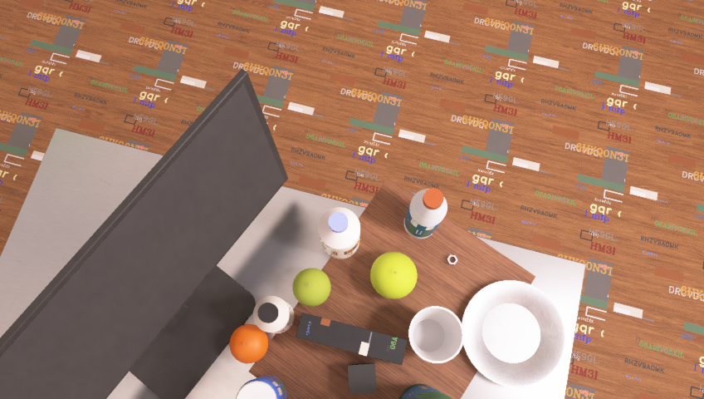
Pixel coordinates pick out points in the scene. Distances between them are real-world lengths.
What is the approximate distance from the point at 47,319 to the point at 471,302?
0.635m

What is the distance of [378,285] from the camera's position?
88.8 cm

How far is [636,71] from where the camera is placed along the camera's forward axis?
1.777m

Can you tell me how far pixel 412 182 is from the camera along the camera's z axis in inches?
66.22

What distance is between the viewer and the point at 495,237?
1637 millimetres

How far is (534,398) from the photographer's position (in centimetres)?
89.8

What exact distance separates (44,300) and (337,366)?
519 mm

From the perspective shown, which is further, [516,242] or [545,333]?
[516,242]

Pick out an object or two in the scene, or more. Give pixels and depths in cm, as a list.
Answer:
- cup [436,334]: 92.1 cm
- plate [513,333]: 92.1 cm

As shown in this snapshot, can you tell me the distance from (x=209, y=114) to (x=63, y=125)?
4.667 ft

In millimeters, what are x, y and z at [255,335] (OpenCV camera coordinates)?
(-155, 217, 873)

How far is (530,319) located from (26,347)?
0.739 meters

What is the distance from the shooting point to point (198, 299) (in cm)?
93.1

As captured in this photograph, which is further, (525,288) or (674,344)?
(674,344)

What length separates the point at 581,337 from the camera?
156.1 cm

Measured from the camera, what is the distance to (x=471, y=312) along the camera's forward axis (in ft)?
3.016

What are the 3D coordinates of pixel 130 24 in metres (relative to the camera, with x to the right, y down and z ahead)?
(-0.740, -0.585, 1.827)

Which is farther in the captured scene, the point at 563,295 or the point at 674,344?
the point at 674,344
